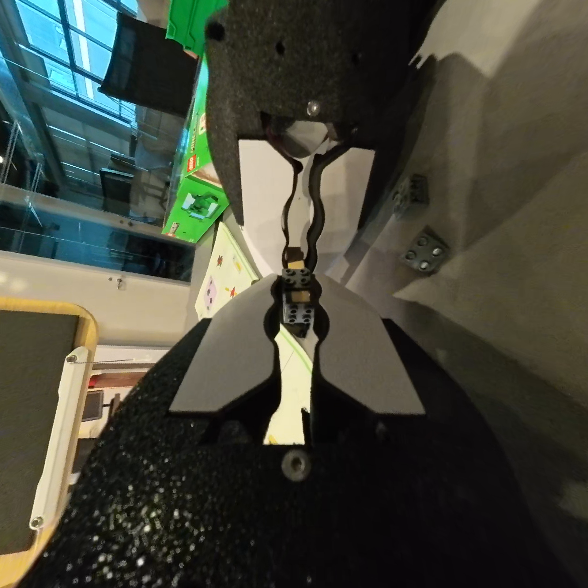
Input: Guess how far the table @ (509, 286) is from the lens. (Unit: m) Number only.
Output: 0.092
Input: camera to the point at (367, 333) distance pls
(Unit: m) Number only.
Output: 0.088
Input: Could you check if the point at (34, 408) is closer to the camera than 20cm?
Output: nope
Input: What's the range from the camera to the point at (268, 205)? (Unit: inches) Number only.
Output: 5.2
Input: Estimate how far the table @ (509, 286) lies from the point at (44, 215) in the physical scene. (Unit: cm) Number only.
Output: 436.4
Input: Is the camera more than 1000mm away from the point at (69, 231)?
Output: yep
